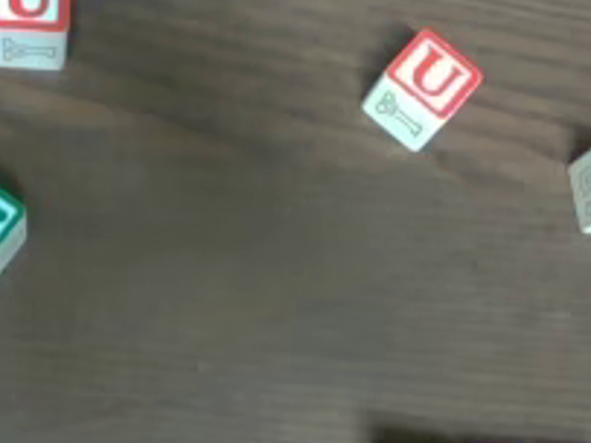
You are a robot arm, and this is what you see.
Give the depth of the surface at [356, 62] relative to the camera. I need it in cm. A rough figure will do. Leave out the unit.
40
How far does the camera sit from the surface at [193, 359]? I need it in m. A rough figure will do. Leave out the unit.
0.34
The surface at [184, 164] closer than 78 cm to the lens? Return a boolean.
True
